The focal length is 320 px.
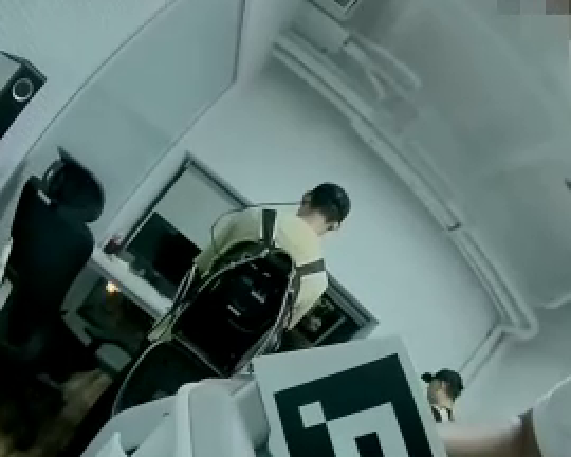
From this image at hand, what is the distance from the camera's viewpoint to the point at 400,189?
2970 millimetres

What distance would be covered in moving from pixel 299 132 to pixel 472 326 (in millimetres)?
2528

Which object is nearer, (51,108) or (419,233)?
(51,108)

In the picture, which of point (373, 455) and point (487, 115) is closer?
point (373, 455)

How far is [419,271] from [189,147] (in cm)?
228.1

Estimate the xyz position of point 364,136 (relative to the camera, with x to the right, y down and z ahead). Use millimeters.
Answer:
(648, -772, 2769)

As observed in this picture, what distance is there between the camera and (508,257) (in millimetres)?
2936

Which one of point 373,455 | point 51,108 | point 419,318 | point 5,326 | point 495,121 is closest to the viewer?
point 373,455

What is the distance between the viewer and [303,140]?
110.99 inches

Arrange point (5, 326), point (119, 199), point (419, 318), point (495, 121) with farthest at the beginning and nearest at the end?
point (419, 318) → point (495, 121) → point (119, 199) → point (5, 326)

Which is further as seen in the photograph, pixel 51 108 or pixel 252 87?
pixel 252 87

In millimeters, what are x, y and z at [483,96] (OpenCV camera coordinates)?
(1486, -1085, 2391)

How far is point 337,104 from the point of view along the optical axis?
8.926 feet

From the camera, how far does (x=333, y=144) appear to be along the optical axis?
2.872m

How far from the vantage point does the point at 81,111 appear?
4.043ft

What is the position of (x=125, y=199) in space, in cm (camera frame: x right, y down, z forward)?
(-111.6, -25.5, 219.2)

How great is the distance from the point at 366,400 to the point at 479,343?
3.738 metres

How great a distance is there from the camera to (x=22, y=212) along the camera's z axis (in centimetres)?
100.9

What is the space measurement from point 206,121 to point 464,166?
85.97 inches

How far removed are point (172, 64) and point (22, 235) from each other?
1.150 meters

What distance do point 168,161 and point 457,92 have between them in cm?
228.8

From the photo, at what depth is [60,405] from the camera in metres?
1.325

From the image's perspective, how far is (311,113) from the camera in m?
2.862
